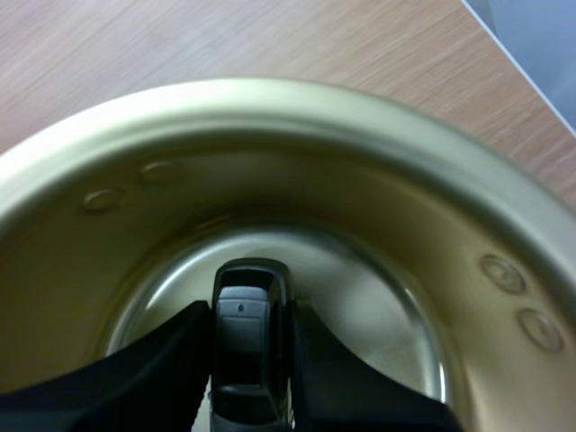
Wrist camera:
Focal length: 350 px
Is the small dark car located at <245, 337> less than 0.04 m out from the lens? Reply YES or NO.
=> NO
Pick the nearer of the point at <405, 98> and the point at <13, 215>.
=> the point at <13, 215>
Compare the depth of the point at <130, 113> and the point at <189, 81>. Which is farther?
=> the point at <189, 81>
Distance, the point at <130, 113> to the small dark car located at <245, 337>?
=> 0.070 m
